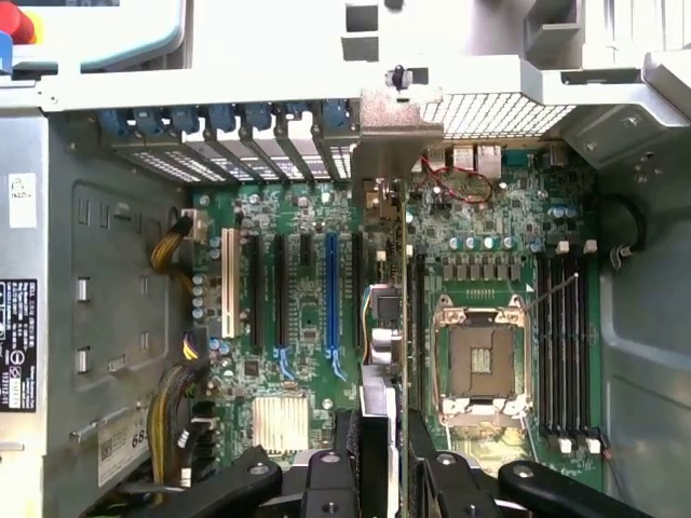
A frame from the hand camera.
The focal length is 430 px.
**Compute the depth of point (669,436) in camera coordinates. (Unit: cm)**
25.0

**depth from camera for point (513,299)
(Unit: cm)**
33.0

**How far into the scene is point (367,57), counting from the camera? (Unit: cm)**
34.6

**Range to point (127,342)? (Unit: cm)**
27.2

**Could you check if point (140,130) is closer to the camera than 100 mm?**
No

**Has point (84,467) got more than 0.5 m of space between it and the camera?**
No

